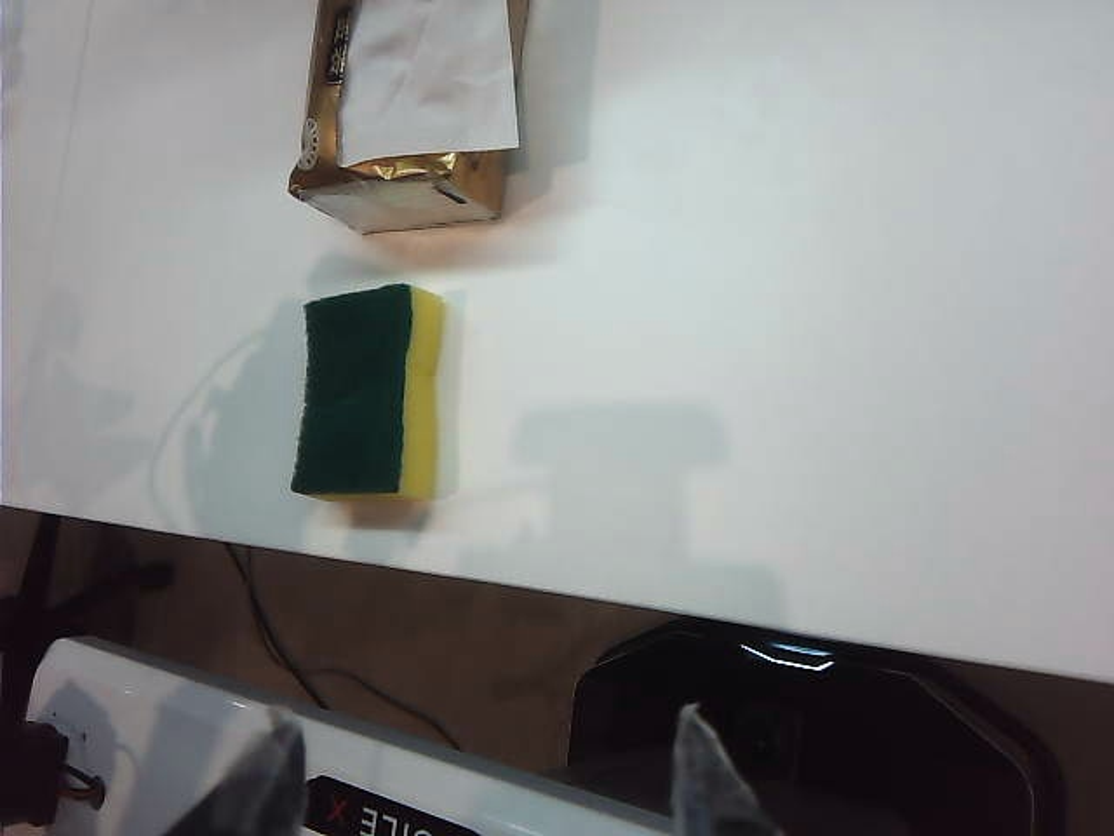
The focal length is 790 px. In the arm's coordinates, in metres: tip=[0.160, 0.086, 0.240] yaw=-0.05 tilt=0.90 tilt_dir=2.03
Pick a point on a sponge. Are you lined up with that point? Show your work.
Sponge: pixel (368, 394)
Spot straight below the gripper: (877, 638)
Error right in the image: about -0.222 m
Error up in the image: about 0.103 m
Image right, in the arm's axes = (cos(yaw), sin(yaw)) = (cos(-0.05), sin(-0.05)) = (0.999, -0.050)
Image up, in the arm's axes = (-sin(yaw), cos(yaw)) = (0.050, 0.999)
Move = error right * image right + error up * image up = -0.222 * (0.999, -0.050) + 0.103 * (0.050, 0.999) = (-0.217, 0.114) m
New position = tip + move = (0.160, 0.086) + (-0.217, 0.114) = (-0.057, 0.200) m
Distance to move = sqrt((-0.217)^2 + 0.114^2) = 0.245 m
Lined up (within 0.02 m)? 0.245 >= 0.02, so no
